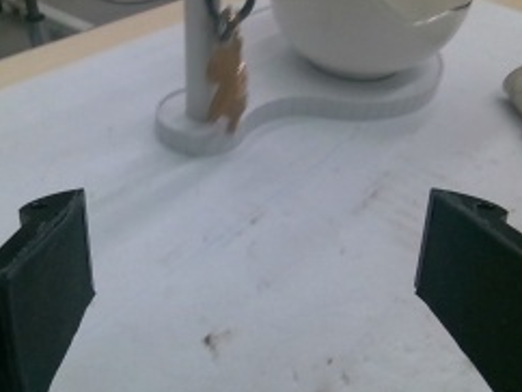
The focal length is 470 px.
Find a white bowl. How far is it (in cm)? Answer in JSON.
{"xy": [369, 9], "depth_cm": 27.4}
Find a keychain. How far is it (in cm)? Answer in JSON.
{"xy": [227, 95], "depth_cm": 26.4}
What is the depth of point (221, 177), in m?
0.274
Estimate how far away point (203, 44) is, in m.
0.257
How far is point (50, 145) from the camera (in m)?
0.289
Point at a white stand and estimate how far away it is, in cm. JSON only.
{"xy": [294, 89], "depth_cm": 32.1}
